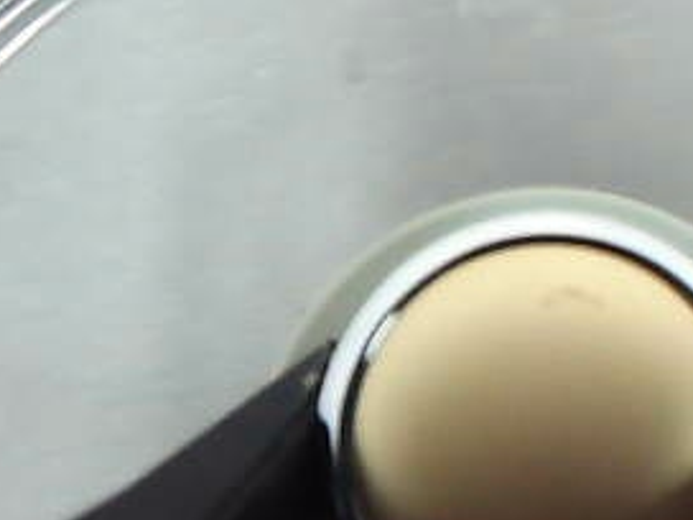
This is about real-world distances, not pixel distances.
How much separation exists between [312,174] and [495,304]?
1.227 ft

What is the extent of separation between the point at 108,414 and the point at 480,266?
1.183 feet

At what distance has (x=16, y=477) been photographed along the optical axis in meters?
0.450

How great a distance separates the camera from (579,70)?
1.552ft

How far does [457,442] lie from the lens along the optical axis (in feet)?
0.351

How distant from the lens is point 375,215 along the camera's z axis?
18.59 inches

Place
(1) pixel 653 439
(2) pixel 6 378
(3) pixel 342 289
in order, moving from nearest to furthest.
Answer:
(1) pixel 653 439, (3) pixel 342 289, (2) pixel 6 378

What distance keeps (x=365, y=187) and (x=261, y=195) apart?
4.1cm

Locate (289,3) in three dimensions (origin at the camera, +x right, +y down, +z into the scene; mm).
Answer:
(-23, -101, 460)

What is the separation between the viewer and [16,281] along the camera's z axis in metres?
0.471

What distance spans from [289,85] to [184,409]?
132mm

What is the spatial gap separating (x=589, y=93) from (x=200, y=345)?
0.607 ft

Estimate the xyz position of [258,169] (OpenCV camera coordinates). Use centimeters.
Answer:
(-3.5, -3.7, 48.0)

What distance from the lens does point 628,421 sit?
105mm

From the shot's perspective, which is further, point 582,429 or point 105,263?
point 105,263

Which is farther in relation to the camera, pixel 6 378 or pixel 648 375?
pixel 6 378

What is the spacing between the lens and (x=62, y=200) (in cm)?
47.3

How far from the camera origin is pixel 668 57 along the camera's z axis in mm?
463

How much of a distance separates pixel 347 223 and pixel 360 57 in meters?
0.068

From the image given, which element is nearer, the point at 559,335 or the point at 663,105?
the point at 559,335

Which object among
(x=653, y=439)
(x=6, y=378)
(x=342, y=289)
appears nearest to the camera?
(x=653, y=439)

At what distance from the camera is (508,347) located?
0.354 ft

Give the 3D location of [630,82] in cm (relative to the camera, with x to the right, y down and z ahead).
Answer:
(11.7, -7.3, 46.9)
